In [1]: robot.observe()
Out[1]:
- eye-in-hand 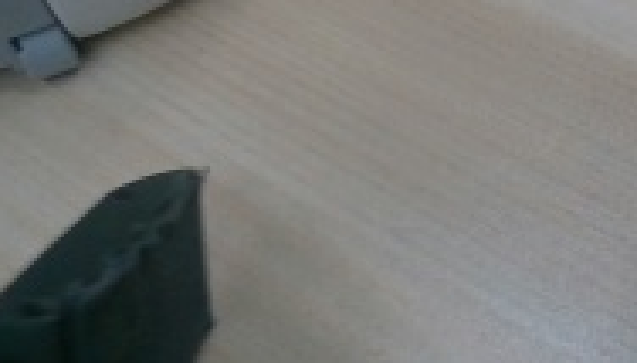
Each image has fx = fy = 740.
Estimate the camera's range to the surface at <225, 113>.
about 13 centimeters
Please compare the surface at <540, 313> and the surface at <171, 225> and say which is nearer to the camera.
the surface at <171, 225>
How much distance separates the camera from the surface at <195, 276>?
about 9 centimeters
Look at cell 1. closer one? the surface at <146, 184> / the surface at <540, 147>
the surface at <146, 184>
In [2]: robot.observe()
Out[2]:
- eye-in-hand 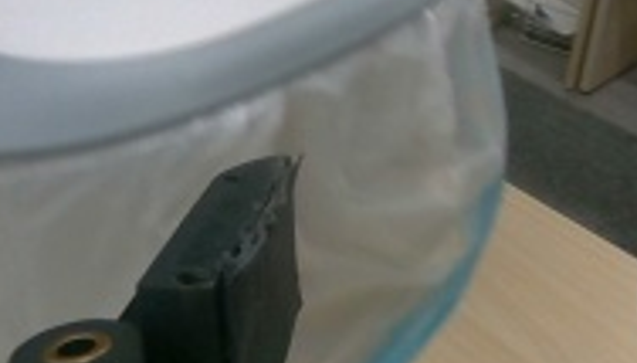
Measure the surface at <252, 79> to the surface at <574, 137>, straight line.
about 160 centimeters
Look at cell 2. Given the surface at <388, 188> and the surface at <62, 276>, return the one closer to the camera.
the surface at <62, 276>
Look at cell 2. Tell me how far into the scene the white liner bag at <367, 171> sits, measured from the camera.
about 22 centimeters
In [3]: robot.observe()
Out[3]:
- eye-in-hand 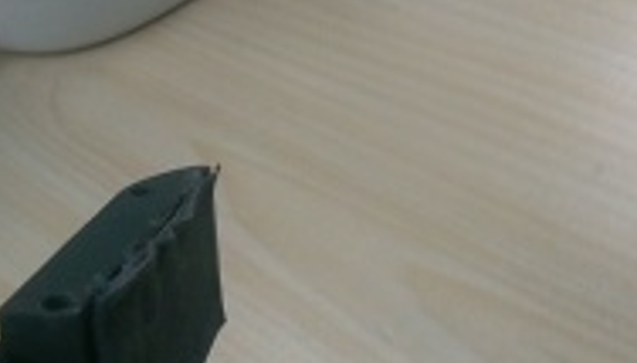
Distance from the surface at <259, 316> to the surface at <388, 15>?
about 14 centimeters
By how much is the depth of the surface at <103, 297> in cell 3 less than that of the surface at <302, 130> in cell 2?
12 centimeters
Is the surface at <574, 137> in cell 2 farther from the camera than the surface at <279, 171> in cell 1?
yes
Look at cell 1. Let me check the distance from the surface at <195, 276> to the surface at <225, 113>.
about 5 centimeters
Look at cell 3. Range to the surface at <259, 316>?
about 20 centimeters
